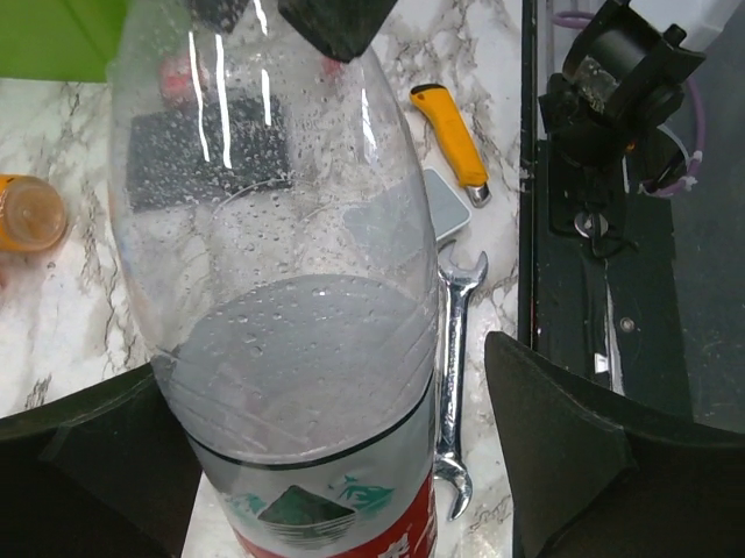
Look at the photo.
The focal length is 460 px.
Prompt: A puck slides from the orange bottle @ column 32, row 208 horizontally toward the right border of the image. Will it go over the image's central vertical line?
A) no B) yes
Response: B) yes

Prompt: From the camera's perspective, if the gripper moves sideways to knock the orange bottle @ column 32, row 208 aside, is the gripper side closest to the orange bottle @ column 32, row 208 its left or right?
A) left B) right
Response: A) left

